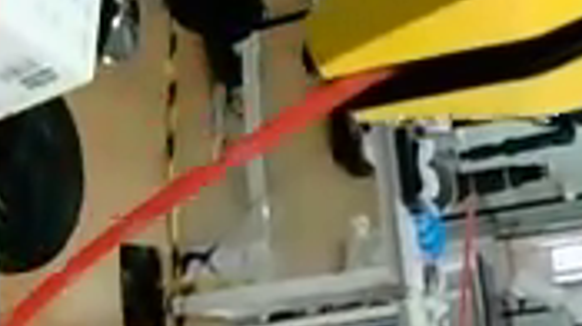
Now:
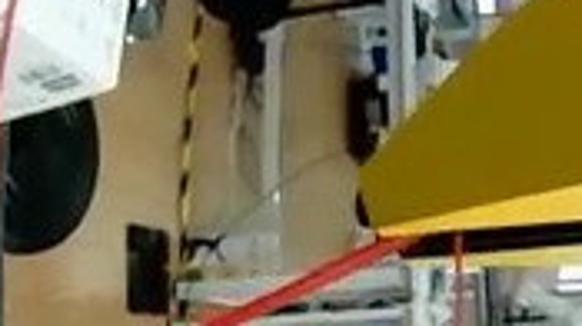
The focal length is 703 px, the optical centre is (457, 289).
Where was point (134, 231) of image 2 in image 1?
[125, 250]
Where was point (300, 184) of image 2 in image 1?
[288, 193]
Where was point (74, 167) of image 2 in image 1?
[60, 185]
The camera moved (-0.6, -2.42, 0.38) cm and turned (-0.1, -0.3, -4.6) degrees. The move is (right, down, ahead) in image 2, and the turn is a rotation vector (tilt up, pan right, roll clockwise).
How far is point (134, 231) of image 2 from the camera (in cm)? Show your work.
In image 1: (125, 250)
Lens distortion: too large to triangulate
Depth by eye ≈ 176.0 cm
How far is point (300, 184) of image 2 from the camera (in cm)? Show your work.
In image 1: (288, 193)
Lens distortion: small
Without the rotation = (288, 193) rotated by (0.1, 0.3, 4.6) degrees = (300, 179)
Shift in y = 179 - 184 = -5 px, too small to triangulate
Depth by eye ≈ 307.5 cm
